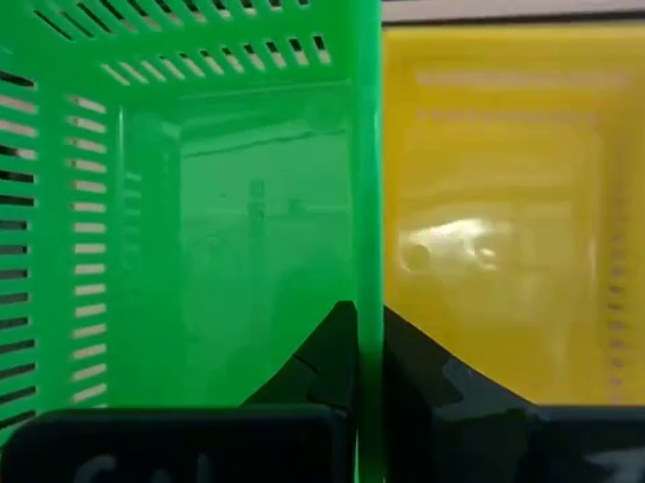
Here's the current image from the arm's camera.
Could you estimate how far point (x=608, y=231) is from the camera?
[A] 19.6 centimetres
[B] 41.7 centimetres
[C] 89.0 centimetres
A
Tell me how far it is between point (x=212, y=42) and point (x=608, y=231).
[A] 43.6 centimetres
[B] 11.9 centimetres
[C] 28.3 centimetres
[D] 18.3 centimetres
D
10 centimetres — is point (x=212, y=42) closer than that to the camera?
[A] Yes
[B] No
B
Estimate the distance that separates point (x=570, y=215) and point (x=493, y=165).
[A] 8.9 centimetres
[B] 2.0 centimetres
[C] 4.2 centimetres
C
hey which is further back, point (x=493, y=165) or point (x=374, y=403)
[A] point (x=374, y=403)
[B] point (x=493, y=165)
B
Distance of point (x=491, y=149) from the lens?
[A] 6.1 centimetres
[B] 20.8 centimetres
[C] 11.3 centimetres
B
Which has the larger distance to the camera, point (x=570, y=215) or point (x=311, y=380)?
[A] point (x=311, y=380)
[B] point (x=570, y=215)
B
